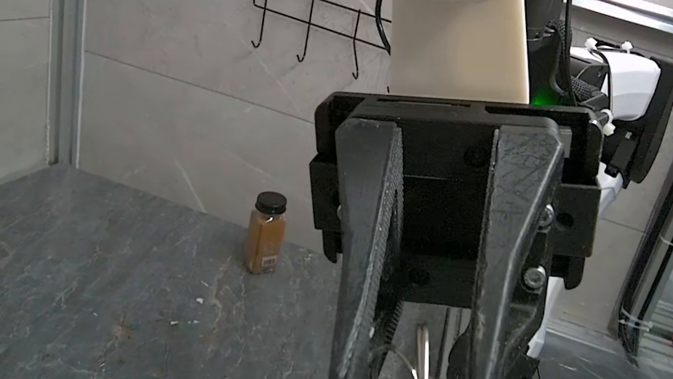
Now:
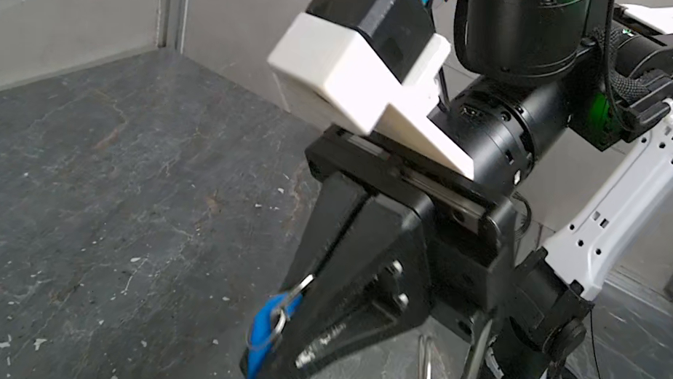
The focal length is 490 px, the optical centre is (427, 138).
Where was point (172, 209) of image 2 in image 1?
[70, 346]
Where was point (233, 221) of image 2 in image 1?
[146, 346]
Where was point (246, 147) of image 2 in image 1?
[157, 259]
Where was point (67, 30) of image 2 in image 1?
out of view
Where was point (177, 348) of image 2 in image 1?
out of view
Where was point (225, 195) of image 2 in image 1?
[135, 317]
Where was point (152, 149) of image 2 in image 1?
[44, 279]
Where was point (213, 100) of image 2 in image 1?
[117, 213]
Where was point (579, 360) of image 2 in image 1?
out of view
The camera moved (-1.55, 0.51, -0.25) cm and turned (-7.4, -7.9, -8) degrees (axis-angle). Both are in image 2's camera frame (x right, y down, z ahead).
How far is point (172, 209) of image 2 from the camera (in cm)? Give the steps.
Match in image 1: (70, 346)
Lens distortion: small, but non-square pixels can throw off triangulation
Depth by eye ≈ 59.6 cm
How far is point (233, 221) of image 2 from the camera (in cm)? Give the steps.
Match in image 1: (146, 346)
Lens distortion: small, but non-square pixels can throw off triangulation
Depth by eye ≈ 61.5 cm
